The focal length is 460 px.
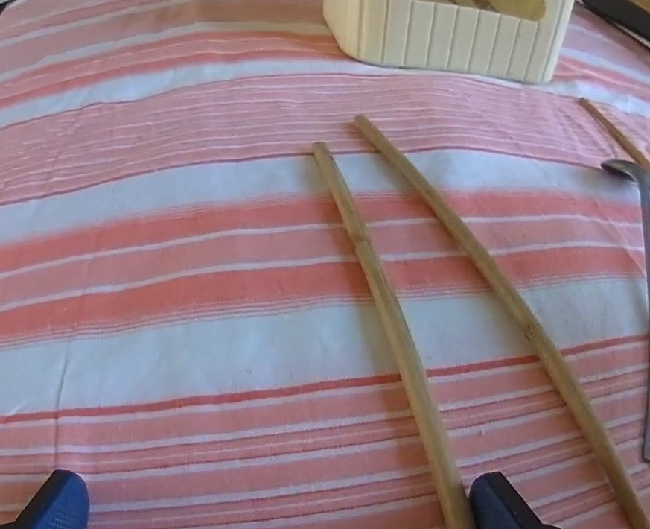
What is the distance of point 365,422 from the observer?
118 millimetres

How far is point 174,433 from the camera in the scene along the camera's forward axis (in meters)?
0.111

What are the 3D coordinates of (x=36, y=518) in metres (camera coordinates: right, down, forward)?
(-0.059, 0.050, 0.070)

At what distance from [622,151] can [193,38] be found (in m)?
0.294

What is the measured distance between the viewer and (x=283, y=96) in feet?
0.768

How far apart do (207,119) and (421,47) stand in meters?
0.146

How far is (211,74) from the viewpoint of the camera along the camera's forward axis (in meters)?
0.251

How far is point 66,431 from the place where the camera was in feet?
0.351

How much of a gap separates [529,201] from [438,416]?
116mm

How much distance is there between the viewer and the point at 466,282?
155mm

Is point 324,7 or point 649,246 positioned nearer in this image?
point 649,246

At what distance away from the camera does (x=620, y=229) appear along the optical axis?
189 mm

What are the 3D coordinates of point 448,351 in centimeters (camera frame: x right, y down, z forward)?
(3.8, 2.5, 13.6)

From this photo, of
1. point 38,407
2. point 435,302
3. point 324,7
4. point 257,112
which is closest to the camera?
point 38,407

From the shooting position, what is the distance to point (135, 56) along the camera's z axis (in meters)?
0.274

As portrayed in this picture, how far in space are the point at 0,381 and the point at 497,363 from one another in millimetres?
157

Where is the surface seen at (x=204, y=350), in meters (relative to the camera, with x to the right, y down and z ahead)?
(-0.035, 0.025, 0.129)

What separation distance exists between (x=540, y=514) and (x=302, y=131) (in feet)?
0.594

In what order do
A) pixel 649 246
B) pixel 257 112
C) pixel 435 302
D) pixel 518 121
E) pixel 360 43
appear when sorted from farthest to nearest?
pixel 360 43
pixel 518 121
pixel 257 112
pixel 649 246
pixel 435 302

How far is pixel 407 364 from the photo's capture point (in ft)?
0.430

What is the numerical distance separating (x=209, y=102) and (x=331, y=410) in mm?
175

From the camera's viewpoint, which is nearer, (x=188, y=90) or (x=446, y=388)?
(x=446, y=388)

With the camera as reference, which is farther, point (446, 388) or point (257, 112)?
point (257, 112)
